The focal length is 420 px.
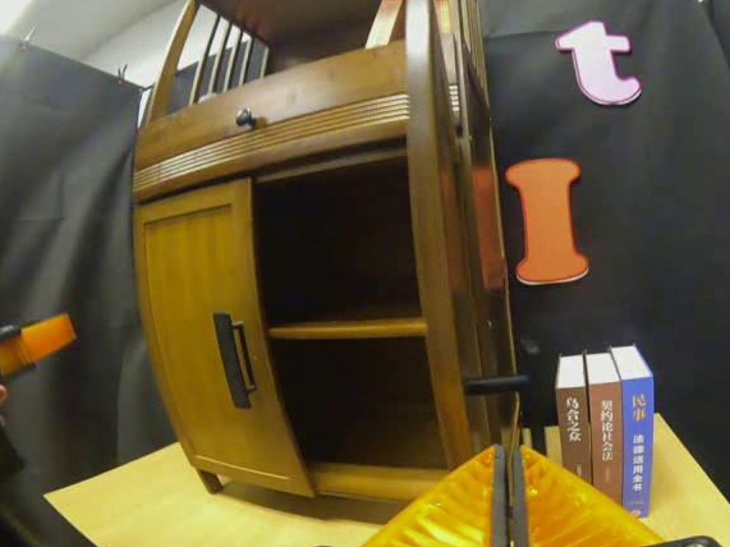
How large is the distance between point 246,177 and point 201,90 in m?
0.508

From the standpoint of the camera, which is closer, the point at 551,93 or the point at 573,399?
the point at 573,399

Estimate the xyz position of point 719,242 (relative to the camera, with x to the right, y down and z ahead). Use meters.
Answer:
(0.800, -0.078, 0.675)

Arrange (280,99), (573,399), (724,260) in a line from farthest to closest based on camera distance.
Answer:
(724,260)
(280,99)
(573,399)

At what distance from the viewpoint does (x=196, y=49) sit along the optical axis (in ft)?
4.576

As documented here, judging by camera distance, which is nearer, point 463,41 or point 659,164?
point 463,41

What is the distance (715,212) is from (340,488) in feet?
3.331

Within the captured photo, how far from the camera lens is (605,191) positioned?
77.7 centimetres

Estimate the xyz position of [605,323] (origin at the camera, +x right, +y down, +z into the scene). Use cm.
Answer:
(52.7, 13.6, 78.9)

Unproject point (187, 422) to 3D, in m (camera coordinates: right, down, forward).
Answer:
(-0.338, 0.291, 0.645)

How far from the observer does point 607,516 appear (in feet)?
0.246

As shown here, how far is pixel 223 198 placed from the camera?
555mm

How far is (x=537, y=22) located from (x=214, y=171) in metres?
0.905

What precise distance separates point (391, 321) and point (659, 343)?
0.668 m

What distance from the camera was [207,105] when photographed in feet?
1.874

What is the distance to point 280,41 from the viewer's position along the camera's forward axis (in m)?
0.968

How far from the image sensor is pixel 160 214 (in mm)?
613

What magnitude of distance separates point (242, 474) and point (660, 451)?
2.445 feet

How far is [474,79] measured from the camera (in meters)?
0.520

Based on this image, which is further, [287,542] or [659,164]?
[659,164]

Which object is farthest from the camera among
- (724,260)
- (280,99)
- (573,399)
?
(724,260)

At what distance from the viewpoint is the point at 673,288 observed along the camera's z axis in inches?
28.56

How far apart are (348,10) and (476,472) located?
107.6cm
